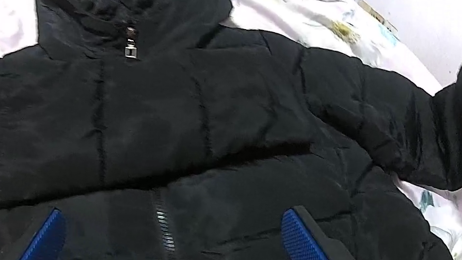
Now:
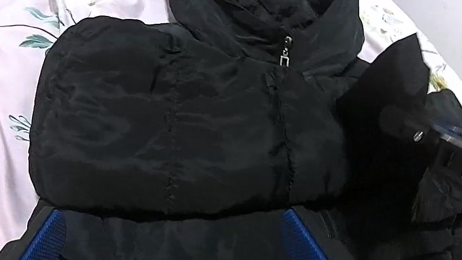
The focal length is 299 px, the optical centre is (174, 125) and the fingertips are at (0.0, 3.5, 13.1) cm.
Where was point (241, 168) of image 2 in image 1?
[49, 160]
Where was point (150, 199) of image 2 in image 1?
out of view
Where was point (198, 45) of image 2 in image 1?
[35, 61]
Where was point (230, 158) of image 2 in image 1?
[41, 153]
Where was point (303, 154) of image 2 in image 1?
[116, 138]
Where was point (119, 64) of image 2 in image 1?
out of view
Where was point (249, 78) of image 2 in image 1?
[70, 79]
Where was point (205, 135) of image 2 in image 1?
[25, 137]
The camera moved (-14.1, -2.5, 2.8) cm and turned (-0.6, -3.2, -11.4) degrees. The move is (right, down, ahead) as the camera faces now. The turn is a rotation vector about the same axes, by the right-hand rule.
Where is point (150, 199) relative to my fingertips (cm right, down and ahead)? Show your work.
In image 1: out of view, so can't triangulate
Depth by eye ≈ 19.3 cm
Right of the camera = (x - centre x) * depth / focal length = (150 - 174) * 19.3 / 299 = -1.5 cm
Down from the camera = (y - centre y) * depth / focal length = (199 - 125) * 19.3 / 299 = 4.8 cm
From the fingertips = (right, down, depth) - fingertips = (-1.5, 4.8, 19.3) - (0.0, 3.5, 13.1) = (-1.5, 1.3, 6.2) cm
Between the fingers? no
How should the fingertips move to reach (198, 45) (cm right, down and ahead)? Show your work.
In image 1: (35, 61)
Lens distortion: too large to triangulate
Depth by eye ≈ 26.2 cm
Right of the camera ≈ 2.2 cm
Down from the camera ≈ -7.2 cm
From the fingertips = (right, down, depth) - fingertips = (2.2, -7.2, 26.2) - (0.0, 3.5, 13.1) = (2.2, -10.7, 13.1) cm
Between the fingers? no
